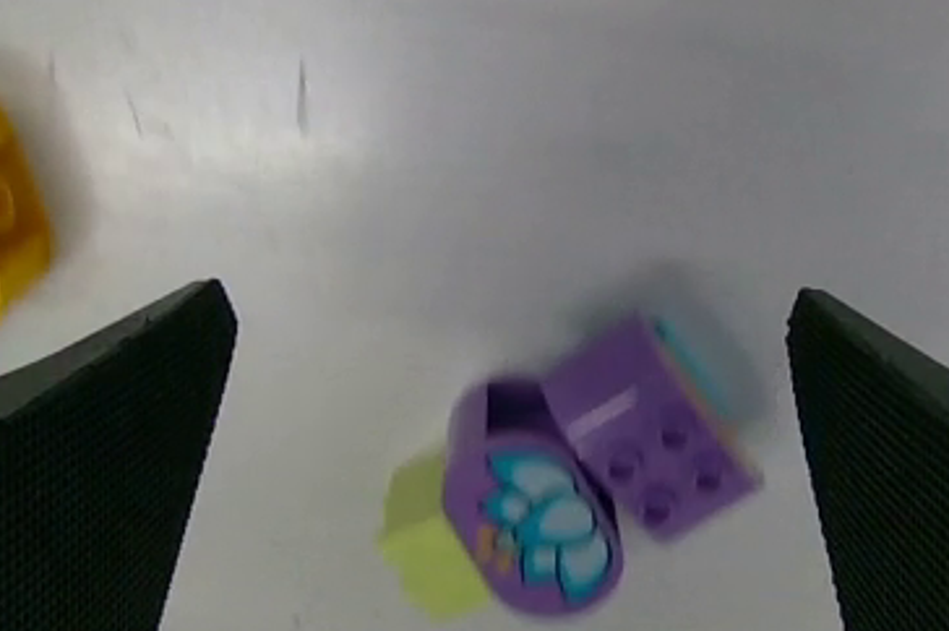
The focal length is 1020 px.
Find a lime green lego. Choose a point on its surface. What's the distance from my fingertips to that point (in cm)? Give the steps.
Where the fingertips would meet: pixel (506, 302), depth: about 14.9 cm
Lime green lego: pixel (421, 541), depth: about 27.7 cm
Forward = object depth - fingertip depth = 27.7 - 14.9 = 12.8 cm
Right of the fingertips: about -2.8 cm
Down from the fingertips: about 8.0 cm
Total distance = sqrt(forward^2 + right^2 + down^2) = sqrt(12.8^2 + (-2.8)^2 + 8.0^2) = 15.4 cm
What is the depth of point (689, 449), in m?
0.260
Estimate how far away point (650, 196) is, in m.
0.277
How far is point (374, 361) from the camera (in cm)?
29.2
